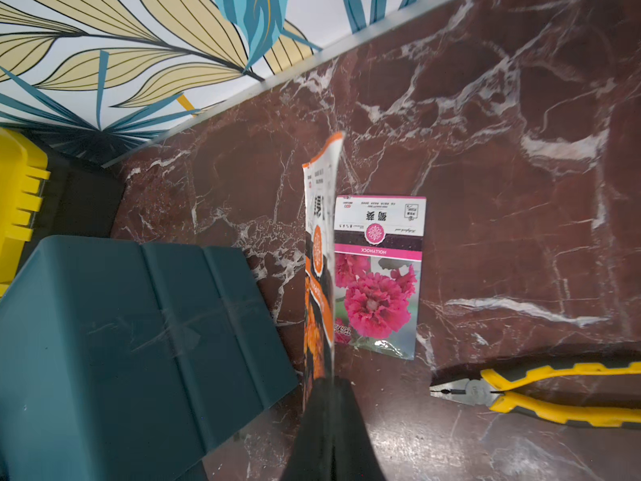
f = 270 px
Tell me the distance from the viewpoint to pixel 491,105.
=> 28.5 cm.
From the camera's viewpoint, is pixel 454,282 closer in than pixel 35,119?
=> Yes.
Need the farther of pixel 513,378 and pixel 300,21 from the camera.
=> Pixel 300,21.
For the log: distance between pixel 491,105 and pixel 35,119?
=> 74.6 cm.
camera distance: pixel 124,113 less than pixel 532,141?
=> No.
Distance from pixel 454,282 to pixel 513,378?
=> 9.4 cm.
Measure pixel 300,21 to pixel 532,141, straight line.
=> 32.5 cm.
